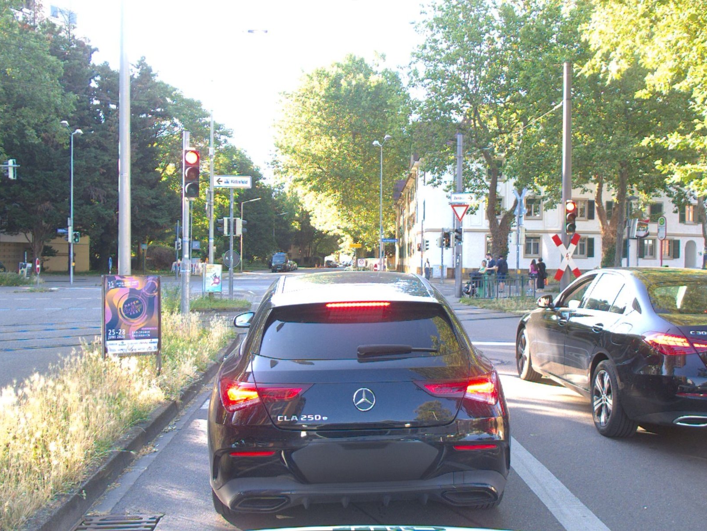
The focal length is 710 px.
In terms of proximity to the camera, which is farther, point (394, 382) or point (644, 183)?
point (644, 183)

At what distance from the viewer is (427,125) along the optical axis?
43682mm

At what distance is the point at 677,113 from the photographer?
35436mm

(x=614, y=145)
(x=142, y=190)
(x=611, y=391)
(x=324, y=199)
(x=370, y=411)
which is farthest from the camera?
(x=324, y=199)

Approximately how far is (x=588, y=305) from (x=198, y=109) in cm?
6305

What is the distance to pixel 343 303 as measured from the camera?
3.99 metres

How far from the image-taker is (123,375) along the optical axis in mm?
7722

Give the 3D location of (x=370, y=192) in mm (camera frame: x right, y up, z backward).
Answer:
(1468, 6196, -63674)

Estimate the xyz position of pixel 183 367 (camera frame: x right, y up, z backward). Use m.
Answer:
(-1.94, -1.10, -8.15)

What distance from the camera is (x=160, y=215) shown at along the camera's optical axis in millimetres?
58979

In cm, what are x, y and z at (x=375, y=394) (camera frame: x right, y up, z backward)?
(11, -62, -359)

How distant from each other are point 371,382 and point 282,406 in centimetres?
48

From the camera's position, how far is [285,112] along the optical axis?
64.8m

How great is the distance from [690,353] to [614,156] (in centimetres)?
3253

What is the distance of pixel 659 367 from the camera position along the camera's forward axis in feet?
18.2

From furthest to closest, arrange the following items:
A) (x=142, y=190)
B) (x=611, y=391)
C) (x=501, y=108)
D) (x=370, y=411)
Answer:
(x=142, y=190) > (x=501, y=108) > (x=611, y=391) > (x=370, y=411)

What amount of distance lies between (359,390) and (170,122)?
6329 cm

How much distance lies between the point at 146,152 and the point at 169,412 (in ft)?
188

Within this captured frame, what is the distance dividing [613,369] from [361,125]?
56521 millimetres

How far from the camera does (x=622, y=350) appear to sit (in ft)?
19.6

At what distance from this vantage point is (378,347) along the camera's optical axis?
3.72m

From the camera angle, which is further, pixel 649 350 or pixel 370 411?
pixel 649 350

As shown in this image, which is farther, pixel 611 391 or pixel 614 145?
pixel 614 145
